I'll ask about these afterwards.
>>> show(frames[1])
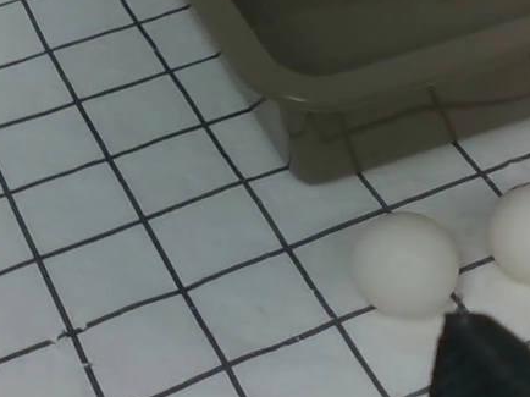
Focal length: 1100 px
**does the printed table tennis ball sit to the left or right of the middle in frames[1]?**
right

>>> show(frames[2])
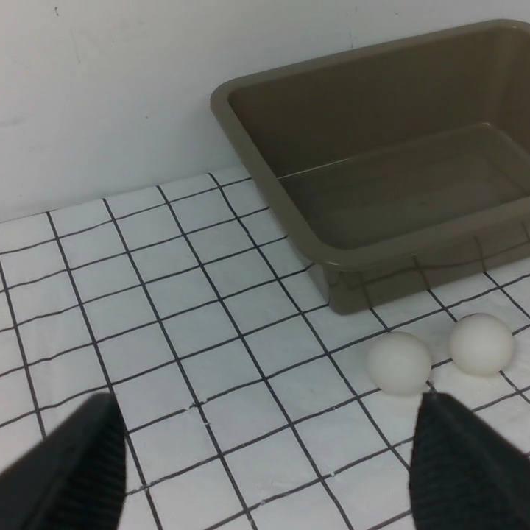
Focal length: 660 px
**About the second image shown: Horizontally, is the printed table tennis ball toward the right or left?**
right

